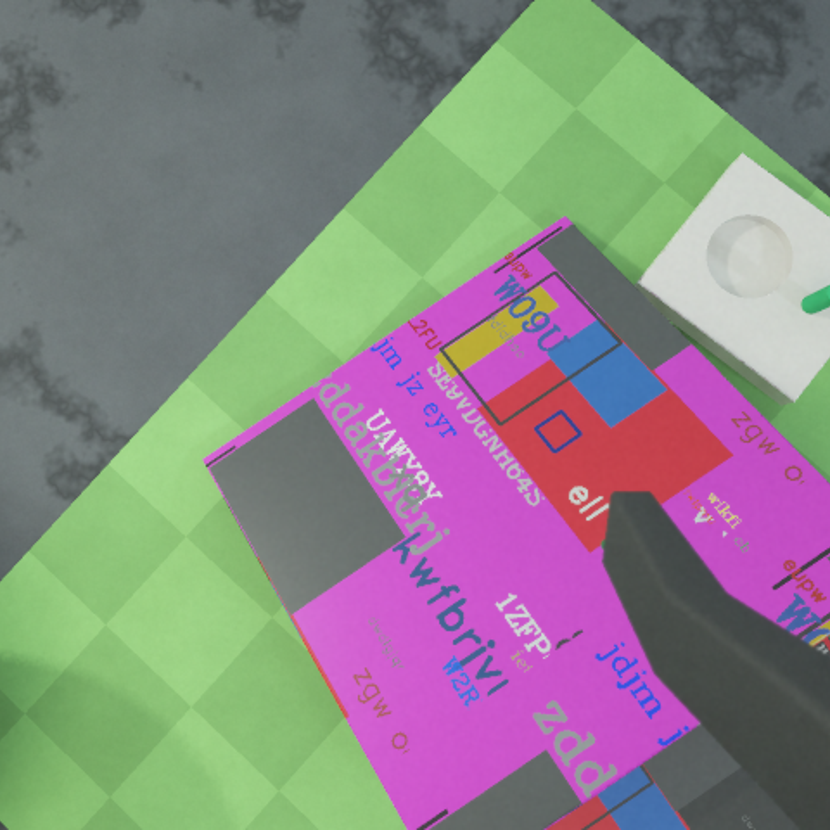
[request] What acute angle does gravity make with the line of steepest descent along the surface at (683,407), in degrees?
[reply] About 65 deg
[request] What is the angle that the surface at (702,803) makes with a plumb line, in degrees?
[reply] About 90 deg
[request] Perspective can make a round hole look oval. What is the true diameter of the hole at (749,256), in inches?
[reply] About 1.3 inches
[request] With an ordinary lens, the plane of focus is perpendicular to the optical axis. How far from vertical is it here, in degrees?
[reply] About 85 deg
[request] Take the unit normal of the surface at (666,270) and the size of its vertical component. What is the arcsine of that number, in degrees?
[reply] About 89 deg
